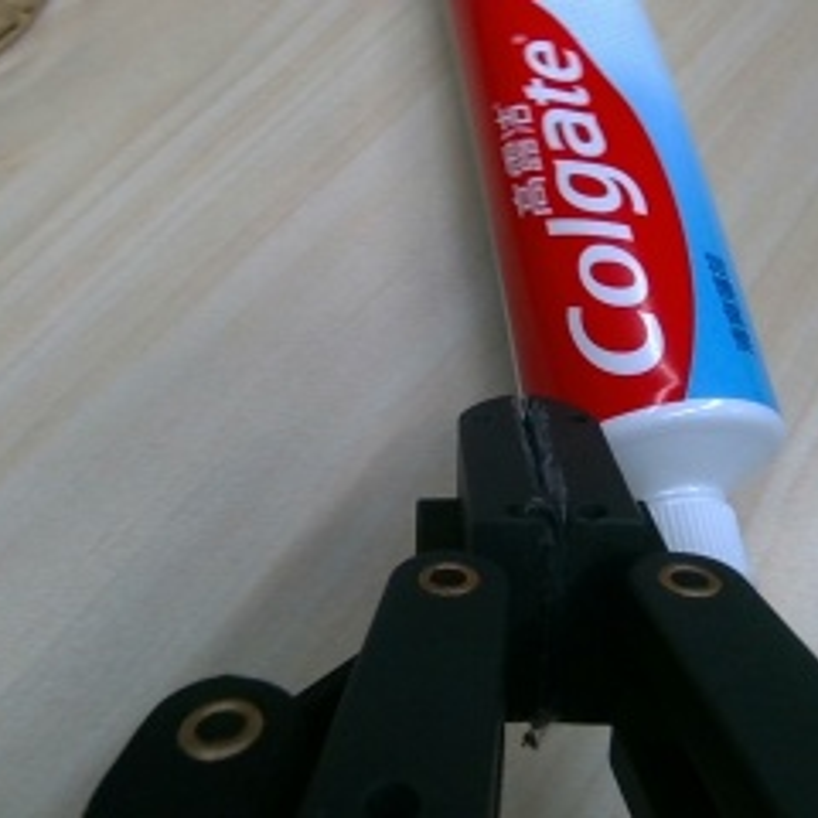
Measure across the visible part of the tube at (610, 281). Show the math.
Physical size ≈ 3.3 cm
Opposite edges: (509, 313), (724, 247)
Apparent size = √((724 - 509)² + (313 - 247)²) = 225 px
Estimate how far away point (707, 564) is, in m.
0.073
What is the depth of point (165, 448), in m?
0.128
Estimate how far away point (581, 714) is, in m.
0.081
